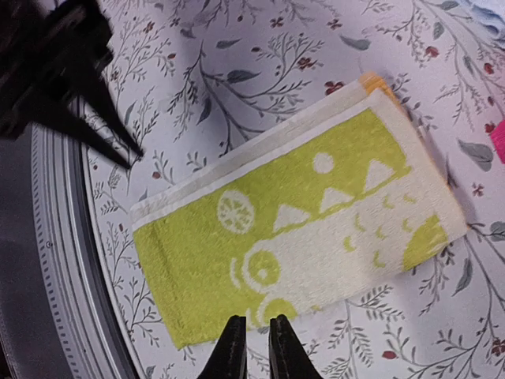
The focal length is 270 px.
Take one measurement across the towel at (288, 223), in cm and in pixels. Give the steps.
Physical size: about 13.1 cm
Opposite edges: (245, 144), (332, 303)
Size in the image = sqrt((332 - 245)^2 + (303 - 144)^2) = 181 px
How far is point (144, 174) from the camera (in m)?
0.249
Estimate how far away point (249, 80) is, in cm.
22.1
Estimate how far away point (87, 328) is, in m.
0.260
